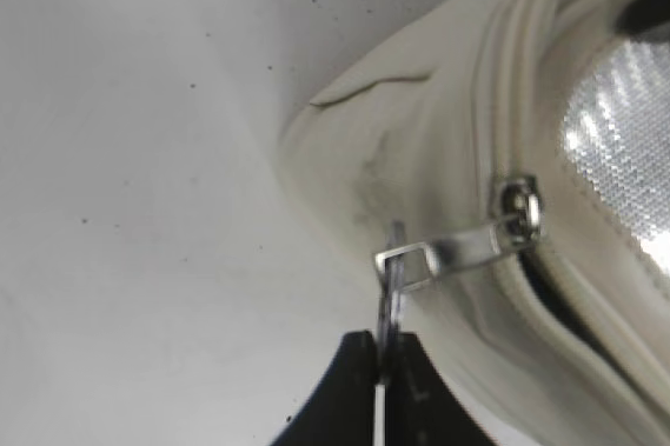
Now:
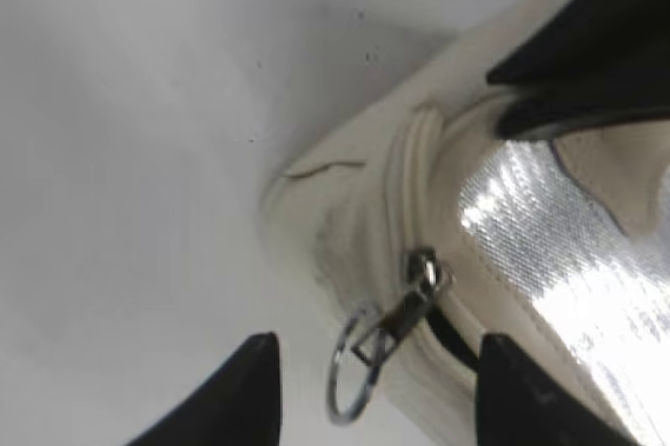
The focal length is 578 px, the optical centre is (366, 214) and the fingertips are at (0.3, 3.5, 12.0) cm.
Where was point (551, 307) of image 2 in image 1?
out of view
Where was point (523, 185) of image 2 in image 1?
[640, 99]
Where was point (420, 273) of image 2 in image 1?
[517, 210]
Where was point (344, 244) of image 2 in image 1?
[403, 172]
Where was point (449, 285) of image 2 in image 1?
[550, 228]
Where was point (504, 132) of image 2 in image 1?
[630, 25]
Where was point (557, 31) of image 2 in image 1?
out of view
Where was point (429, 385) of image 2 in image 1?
[510, 354]
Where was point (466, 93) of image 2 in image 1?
out of view
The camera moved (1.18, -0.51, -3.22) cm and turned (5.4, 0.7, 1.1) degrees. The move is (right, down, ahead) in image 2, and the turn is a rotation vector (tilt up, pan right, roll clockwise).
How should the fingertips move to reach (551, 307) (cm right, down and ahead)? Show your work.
Same point in image 1: out of view, so can't triangulate
Estimated depth ≈ 14.7 cm
Right of the camera = (x - centre x) × depth / focal length = (551 - 366) × 14.7 / 578 = 4.7 cm
Down from the camera = (y - centre y) × depth / focal length = (307 - 214) × 14.7 / 578 = 2.4 cm
From the fingertips = (right, down, depth) - fingertips = (4.7, 2.4, 14.7) - (0.3, 3.5, 12.0) = (4.4, -1.1, 2.7) cm
Would closing now pinch that exact spot? no
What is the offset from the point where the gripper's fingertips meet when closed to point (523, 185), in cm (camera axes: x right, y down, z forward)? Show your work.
Same point in image 1: (640, 99)
Lens distortion: small
With the camera's turn undone = (640, 99) rotated by (-5.4, -0.7, -1.1) degrees = (626, 150)
Parallax in x = 626 - 523 = 103 px
Pixels from centre = 626 - 366 = 260 px
Depth = (focal length × move right - pixels from centre × move ahead) / parallax = (578 × 1.18 - 260 × (-3.22)) / 103 = (682.04 - (-837.2)) / 103 = 1519.24 / 103 = 14.7 cm
Right of the camera = (x - centre x) × depth / focal length = (523 - 366) × 14.7 / 578 = 4.0 cm
Down from the camera = (y - centre y) × depth / focal length = (185 - 214) × 14.7 / 578 = -0.7 cm
From the fingertips = (right, down, depth) - fingertips = (4.0, -0.7, 14.7) - (0.3, 3.5, 12.0) = (3.7, -4.2, 2.7) cm
Would closing now pinch that exact spot? no
